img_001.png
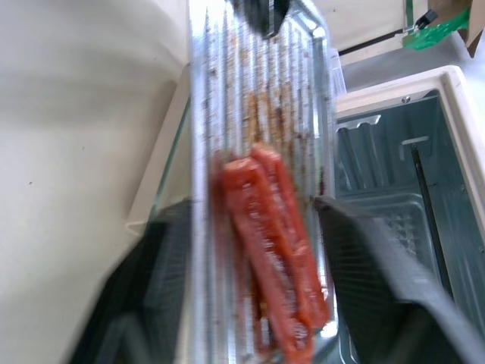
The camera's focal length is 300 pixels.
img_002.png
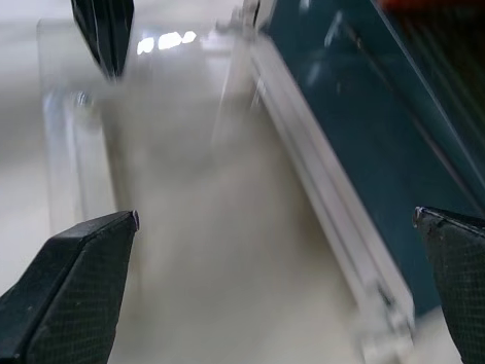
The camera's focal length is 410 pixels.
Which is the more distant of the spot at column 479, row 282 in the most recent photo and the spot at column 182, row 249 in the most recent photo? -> I'd go with the spot at column 182, row 249 in the most recent photo.
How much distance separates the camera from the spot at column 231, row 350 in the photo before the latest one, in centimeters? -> The camera is 10.8 cm from the spot at column 231, row 350 in the photo before the latest one.
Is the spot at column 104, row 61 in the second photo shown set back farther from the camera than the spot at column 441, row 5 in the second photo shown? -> No.
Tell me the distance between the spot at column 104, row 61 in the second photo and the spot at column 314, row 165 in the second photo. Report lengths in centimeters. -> Roughly 12.6 cm.
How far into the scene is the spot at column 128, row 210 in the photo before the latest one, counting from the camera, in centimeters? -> 15.3 cm or so.
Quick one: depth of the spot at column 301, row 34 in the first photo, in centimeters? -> I'd say 18.1 cm.
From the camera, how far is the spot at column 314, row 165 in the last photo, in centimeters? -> I'd say 23.1 cm.
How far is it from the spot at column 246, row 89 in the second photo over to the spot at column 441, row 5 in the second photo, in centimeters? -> The distance is about 14.1 cm.
